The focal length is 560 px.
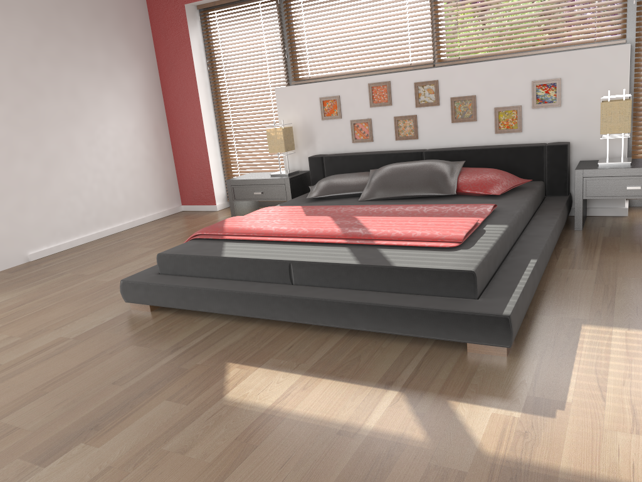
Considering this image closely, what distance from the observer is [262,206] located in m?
6.00

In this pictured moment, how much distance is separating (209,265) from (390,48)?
2.84 metres

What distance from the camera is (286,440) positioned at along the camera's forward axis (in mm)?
1849

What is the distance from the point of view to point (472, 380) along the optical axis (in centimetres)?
209

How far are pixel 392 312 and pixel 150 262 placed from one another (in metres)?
2.47

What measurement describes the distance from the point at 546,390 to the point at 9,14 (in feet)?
15.7

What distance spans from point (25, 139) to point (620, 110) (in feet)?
14.9

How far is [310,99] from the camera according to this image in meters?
5.04

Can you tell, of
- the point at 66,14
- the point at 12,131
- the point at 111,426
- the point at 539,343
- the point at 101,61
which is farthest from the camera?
the point at 101,61

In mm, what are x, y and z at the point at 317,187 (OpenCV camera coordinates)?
(-27, -414, 4343)

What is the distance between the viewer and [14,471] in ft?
6.05

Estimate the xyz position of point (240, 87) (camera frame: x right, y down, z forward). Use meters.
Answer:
(-0.82, -1.57, 5.68)

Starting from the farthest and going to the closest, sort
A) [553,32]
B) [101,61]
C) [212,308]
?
[101,61]
[553,32]
[212,308]

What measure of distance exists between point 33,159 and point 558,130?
4248 millimetres

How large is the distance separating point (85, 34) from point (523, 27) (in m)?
3.84

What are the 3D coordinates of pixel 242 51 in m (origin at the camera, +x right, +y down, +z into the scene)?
(-0.80, -1.92, 5.64)

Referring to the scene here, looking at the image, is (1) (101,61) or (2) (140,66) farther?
(2) (140,66)

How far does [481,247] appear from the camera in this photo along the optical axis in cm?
265

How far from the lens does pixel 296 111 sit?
16.9 ft

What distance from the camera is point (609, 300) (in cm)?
266

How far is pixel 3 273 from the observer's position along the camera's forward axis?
4418 millimetres

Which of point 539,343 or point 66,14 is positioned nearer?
point 539,343

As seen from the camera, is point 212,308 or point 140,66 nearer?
point 212,308
